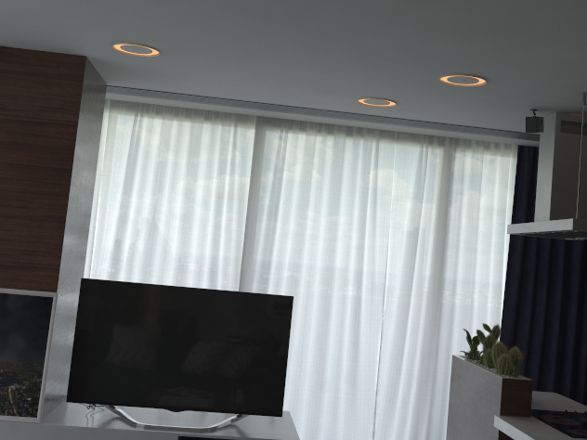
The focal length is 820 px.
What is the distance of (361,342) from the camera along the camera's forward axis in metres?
6.28

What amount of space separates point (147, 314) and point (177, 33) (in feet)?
5.56

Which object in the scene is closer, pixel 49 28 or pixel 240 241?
pixel 49 28

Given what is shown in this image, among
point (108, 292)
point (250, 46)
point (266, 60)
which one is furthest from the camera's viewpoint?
point (108, 292)

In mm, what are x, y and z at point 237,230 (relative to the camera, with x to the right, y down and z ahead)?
(-423, 78, 6251)

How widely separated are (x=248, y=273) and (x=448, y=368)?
169cm

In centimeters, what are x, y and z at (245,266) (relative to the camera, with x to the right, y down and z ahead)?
(-36, 35, 620)

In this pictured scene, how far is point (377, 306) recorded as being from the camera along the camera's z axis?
20.6ft

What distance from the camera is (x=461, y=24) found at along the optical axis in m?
3.37

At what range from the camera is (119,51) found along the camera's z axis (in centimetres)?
448

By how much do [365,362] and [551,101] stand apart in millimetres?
2564

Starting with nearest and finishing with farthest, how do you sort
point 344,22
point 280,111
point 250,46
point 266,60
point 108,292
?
point 344,22, point 250,46, point 266,60, point 108,292, point 280,111

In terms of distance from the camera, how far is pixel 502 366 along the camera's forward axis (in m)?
4.66

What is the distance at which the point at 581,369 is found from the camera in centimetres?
629

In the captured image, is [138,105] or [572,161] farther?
[138,105]

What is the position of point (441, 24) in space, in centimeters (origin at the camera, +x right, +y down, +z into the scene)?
(63, -83, 340)

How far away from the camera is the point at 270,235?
20.2 ft

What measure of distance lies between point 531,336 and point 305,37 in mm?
3528

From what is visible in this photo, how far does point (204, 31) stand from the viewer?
3901 millimetres

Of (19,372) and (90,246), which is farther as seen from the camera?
(90,246)

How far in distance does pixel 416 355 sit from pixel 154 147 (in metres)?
2.55

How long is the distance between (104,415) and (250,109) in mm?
2298

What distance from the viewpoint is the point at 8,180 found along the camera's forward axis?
465cm
